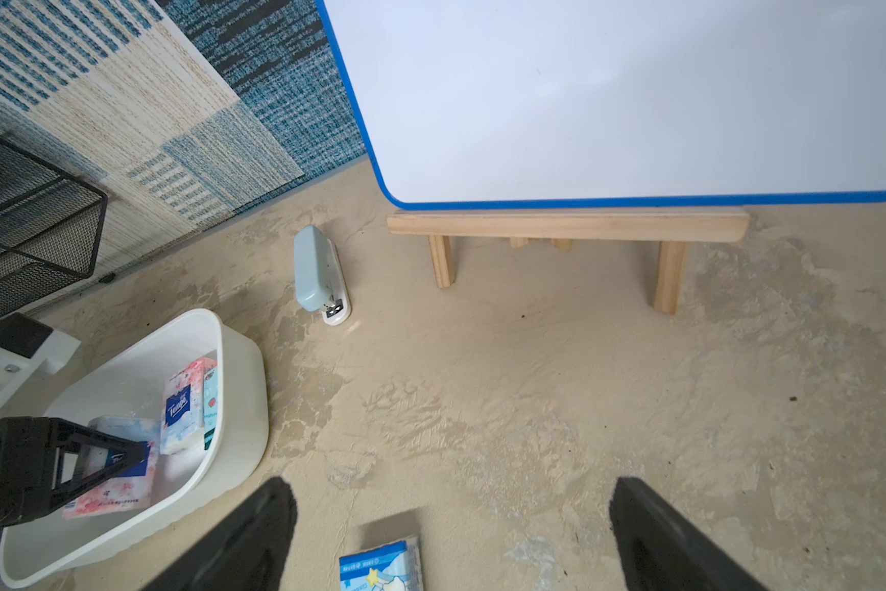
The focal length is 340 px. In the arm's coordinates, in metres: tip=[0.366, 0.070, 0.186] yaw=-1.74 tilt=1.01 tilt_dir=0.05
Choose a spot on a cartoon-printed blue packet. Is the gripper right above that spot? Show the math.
Cartoon-printed blue packet: pixel (381, 580)
Spot straight below the gripper: (535, 507)
Gap right in the picture ≈ -0.101 m
Gap up in the picture ≈ -0.040 m
Picture right, in the arm's axes = (cos(yaw), sin(yaw)) = (cos(-1.74), sin(-1.74)) = (-0.168, -0.986)
Picture up, in the arm's axes = (-sin(yaw), cos(yaw)) = (0.986, -0.168)
Move = gap right * picture right + gap up * picture up = -0.101 * (-0.168, -0.986) + (-0.040) * (0.986, -0.168) = (-0.022, 0.106) m
New position = tip + move = (0.366, 0.070) + (-0.022, 0.106) = (0.344, 0.176) m
Distance to move = sqrt((-0.022)^2 + 0.106^2) = 0.108 m
Lined up (within 0.02 m)? 0.108 >= 0.02, so no
